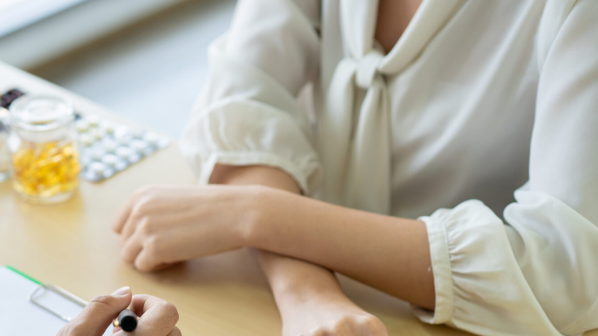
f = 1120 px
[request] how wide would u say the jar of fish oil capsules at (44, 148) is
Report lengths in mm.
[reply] approximately 60 millimetres
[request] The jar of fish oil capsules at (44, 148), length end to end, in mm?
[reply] approximately 100 millimetres
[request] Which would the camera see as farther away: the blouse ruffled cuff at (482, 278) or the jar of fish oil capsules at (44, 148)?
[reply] the jar of fish oil capsules
